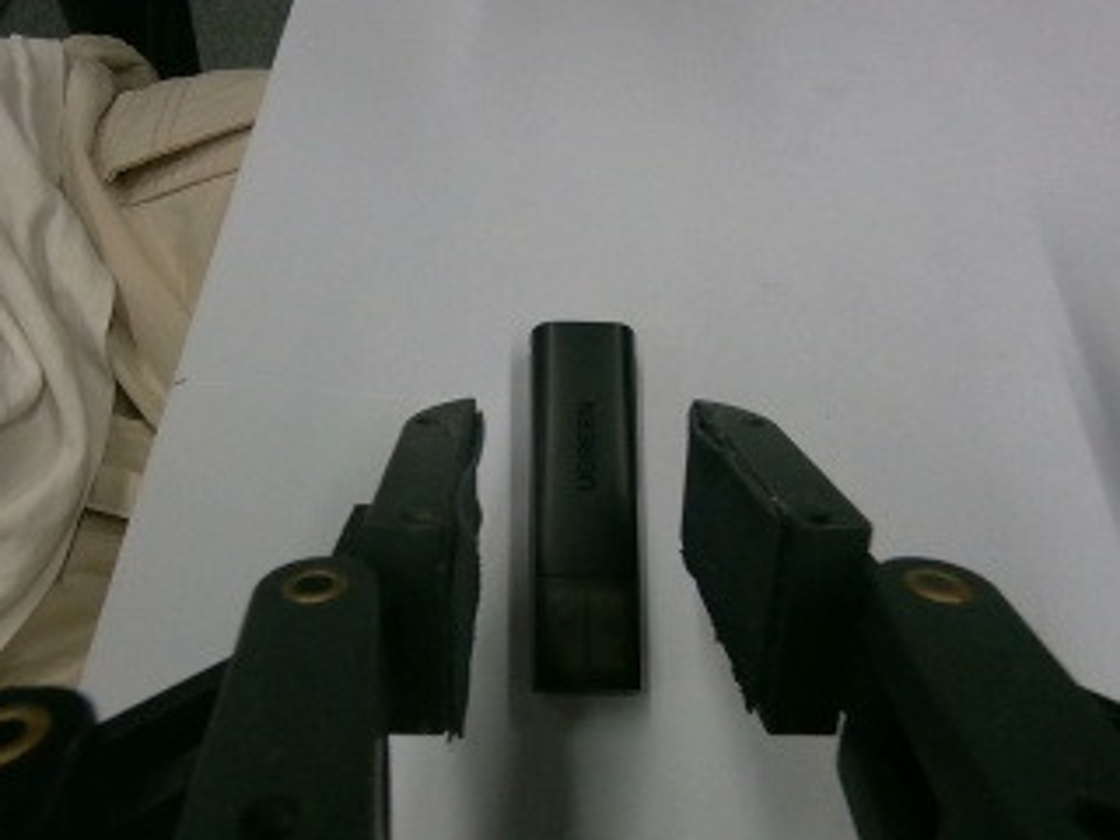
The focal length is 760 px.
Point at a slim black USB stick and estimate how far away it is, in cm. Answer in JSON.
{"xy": [586, 502], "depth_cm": 12.0}
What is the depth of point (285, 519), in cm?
12.9
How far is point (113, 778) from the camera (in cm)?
6.1
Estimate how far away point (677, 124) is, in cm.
17.1
